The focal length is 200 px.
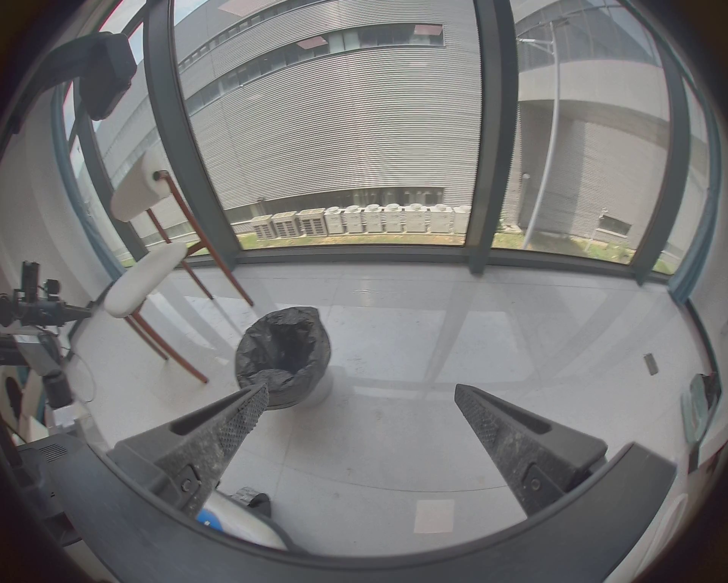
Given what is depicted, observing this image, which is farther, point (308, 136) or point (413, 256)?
point (413, 256)

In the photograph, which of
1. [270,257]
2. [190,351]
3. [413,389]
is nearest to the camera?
[413,389]

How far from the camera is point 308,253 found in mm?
1069

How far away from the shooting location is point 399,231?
96.4cm

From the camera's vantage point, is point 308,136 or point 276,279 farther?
point 276,279

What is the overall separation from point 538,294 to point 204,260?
2098 mm

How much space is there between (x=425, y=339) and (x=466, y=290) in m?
0.315

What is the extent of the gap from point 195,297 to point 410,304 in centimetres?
126.5

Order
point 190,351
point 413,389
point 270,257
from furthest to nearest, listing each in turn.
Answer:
point 270,257
point 190,351
point 413,389

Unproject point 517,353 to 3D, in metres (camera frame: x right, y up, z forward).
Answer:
(0.541, -0.215, 0.567)

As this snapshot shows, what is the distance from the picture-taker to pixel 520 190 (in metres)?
0.700

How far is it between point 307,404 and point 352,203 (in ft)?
2.817

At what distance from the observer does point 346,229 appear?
1004 mm

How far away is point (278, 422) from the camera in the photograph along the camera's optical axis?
0.523m

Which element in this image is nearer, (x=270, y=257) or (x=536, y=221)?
(x=536, y=221)

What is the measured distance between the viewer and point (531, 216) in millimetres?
764

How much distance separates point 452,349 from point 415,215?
620mm

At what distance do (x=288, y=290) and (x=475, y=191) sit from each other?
993mm

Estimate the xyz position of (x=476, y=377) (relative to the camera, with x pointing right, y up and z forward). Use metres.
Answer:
(0.359, -0.272, 0.545)

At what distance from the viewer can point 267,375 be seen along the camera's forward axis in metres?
0.373

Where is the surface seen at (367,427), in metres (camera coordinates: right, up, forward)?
(0.010, -0.385, 0.497)

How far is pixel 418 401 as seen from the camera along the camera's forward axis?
52.9cm

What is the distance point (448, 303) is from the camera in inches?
30.38
